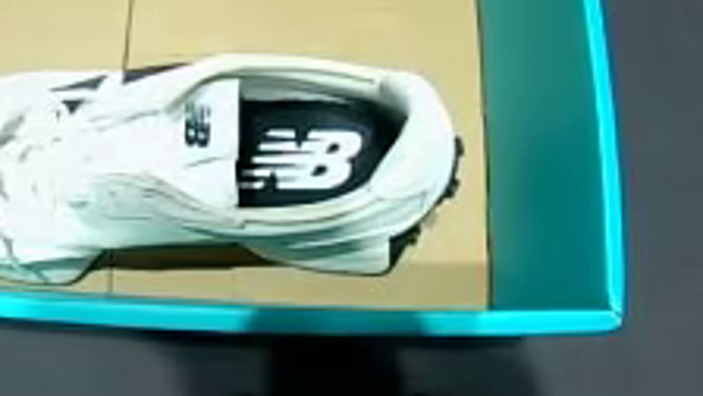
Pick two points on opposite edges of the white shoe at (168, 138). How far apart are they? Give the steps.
Real size ≈ 7.4 cm
Edge pixels: (168, 68), (170, 247)
Apparent size = √((170 − 168)² + (247 − 68)²) = 179 px
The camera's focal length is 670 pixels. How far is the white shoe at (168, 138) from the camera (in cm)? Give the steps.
Depth = focal length × real size ÷ apparent size = 670 × 7.4 ÷ 179 = 27.7 cm
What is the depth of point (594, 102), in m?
0.243
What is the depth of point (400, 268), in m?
0.367
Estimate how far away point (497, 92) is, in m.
0.354
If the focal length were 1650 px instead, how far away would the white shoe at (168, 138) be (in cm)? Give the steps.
Depth = focal length × real size ÷ apparent size = 1650 × 7.4 ÷ 179 = 68.2 cm
